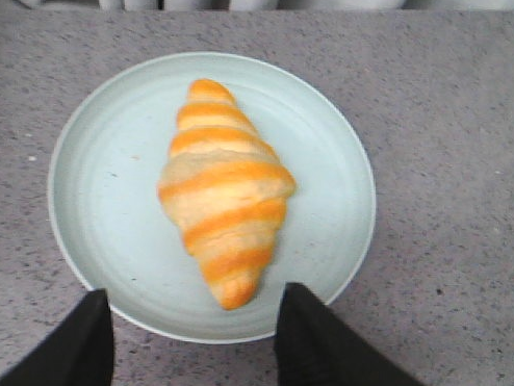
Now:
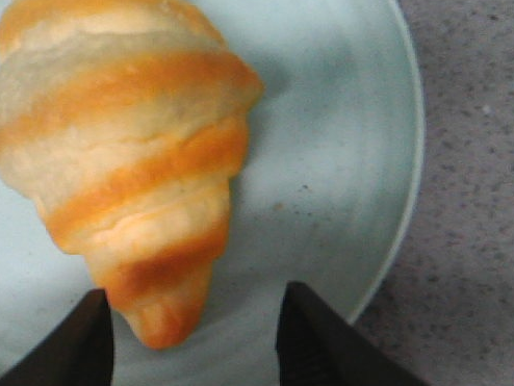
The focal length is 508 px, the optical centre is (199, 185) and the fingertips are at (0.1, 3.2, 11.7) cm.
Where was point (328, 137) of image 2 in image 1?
[326, 221]
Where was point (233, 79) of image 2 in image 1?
[284, 179]
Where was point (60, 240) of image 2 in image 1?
[189, 244]
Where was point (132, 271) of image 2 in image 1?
[225, 260]
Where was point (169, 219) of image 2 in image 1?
[247, 238]
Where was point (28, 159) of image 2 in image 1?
[185, 201]
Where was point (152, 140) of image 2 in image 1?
[246, 199]
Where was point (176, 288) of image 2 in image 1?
[245, 274]
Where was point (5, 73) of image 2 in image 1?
[178, 161]
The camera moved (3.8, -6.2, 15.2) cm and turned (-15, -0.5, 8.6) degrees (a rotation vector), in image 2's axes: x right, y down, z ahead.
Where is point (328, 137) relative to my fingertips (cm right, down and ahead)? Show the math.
Same point in image 1: (326, 221)
Lens distortion: small
Corrected for the turn = (326, 221) rotated by (15, 0.5, -8.6) degrees = (327, 67)
Disparity in y = 67 - 137 = -70 px
Pixels from centre = 67 - 185 = -118 px
Depth = (focal length * move down - pixels from centre * move ahead) / disparity = (508 * (-6.2) - (-118) * 15.2) / (-70) = (-3149.6 - (-1793.6)) / (-70) = -1356 / (-70) = 19.4 cm
Right of the camera = (x - centre x) * depth / focal length = (328 - 199) * 19.4 / 508 = 4.9 cm
Down from the camera = (y - centre y) * depth / focal length = (137 - 185) * 19.4 / 508 = -1.8 cm
Offset = (right, down, depth) - fingertips = (4.9, -1.8, 19.4) - (0.1, 3.2, 11.7) = (4.8, -5.0, 7.7) cm
Between the fingers? no
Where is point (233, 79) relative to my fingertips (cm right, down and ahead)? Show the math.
Same point in image 1: (284, 179)
Lens distortion: small
Corrected for the turn = (284, 179) rotated by (15, 0.5, -8.6) degrees = (280, 29)
Disparity in y = 29 - 79 = -50 px
Pixels from centre = 29 - 185 = -156 px
Depth = (focal length * move down - pixels from centre * move ahead) / disparity = (508 * (-6.2) - (-156) * 15.2) / (-50) = (-3149.6 - (-2371.2)) / (-50) = -778.4 / (-50) = 15.6 cm
Right of the camera = (x - centre x) * depth / focal length = (233 - 199) * 15.6 / 508 = 1.0 cm
Down from the camera = (y - centre y) * depth / focal length = (79 - 185) * 15.6 / 508 = -3.3 cm
Offset = (right, down, depth) - fingertips = (1.0, -3.3, 15.6) - (0.1, 3.2, 11.7) = (0.9, -6.5, 3.9) cm
Between the fingers? no
